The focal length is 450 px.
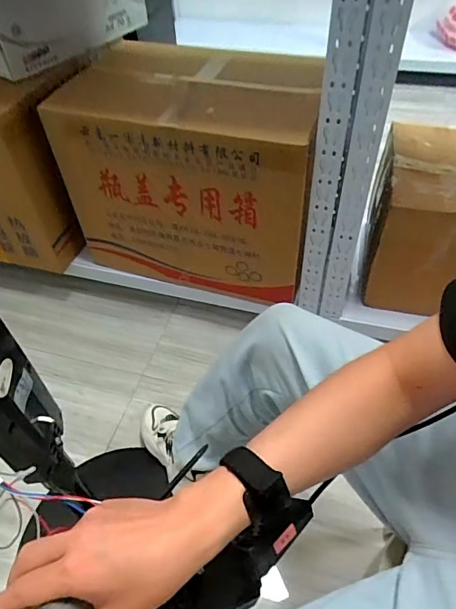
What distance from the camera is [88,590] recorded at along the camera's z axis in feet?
0.973

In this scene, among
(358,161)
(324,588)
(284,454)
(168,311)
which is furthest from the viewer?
(168,311)

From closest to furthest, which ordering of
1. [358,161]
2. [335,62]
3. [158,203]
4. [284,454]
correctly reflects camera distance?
[284,454], [335,62], [358,161], [158,203]

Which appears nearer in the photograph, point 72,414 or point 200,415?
point 200,415

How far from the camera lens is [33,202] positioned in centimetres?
117.2

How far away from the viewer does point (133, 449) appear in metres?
1.031

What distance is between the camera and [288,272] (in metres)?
1.046

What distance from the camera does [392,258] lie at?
925 millimetres

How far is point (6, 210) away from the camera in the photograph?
3.886ft

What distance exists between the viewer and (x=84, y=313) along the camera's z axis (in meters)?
1.393

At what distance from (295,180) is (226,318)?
1.830ft

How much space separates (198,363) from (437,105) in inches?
63.33

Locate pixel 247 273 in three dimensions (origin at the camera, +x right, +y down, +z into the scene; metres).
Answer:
(0.049, -0.074, 1.090)

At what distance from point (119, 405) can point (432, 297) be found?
31.41 inches

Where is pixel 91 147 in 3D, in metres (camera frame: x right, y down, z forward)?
(-0.299, -0.342, 0.978)

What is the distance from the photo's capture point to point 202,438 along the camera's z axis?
81.9 centimetres

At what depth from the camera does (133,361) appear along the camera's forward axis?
49.09 inches

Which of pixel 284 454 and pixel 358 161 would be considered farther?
pixel 358 161

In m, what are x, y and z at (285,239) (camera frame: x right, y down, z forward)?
(0.126, -0.142, 0.984)

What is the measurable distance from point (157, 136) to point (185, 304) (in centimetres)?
55.2

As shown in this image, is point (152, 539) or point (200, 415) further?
point (200, 415)

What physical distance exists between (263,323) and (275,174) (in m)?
0.338

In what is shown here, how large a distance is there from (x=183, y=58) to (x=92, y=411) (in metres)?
0.908
